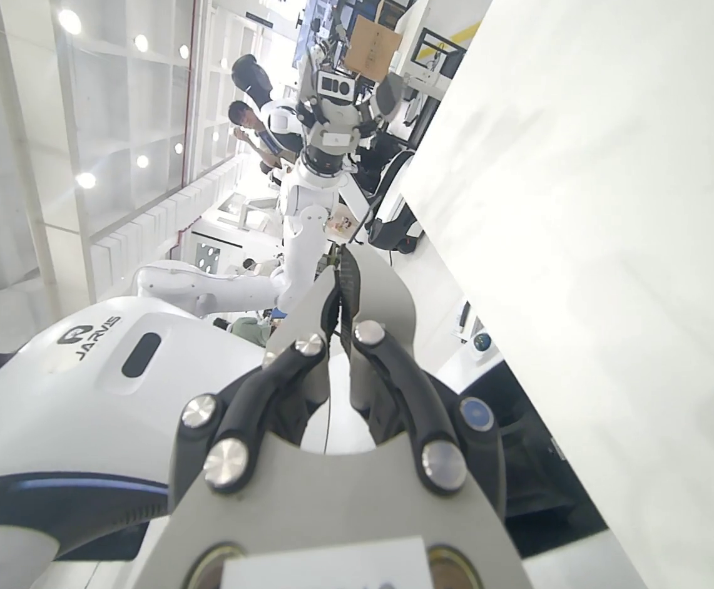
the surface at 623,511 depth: 18.2 centimeters
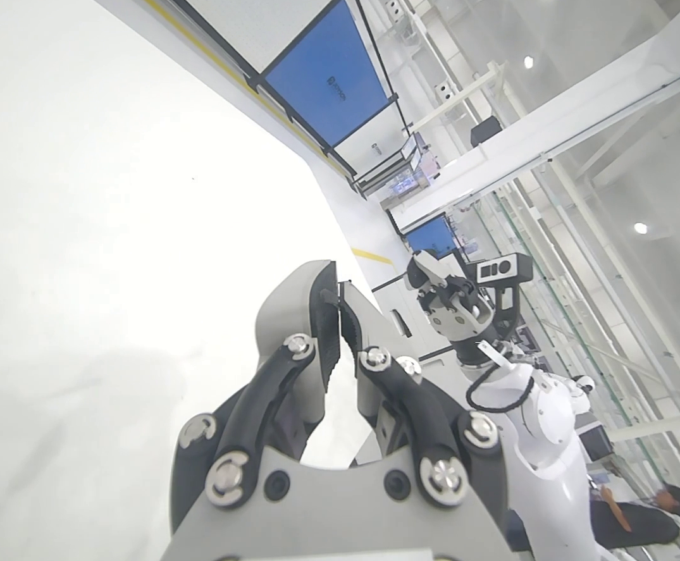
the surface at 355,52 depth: 231.3 centimeters
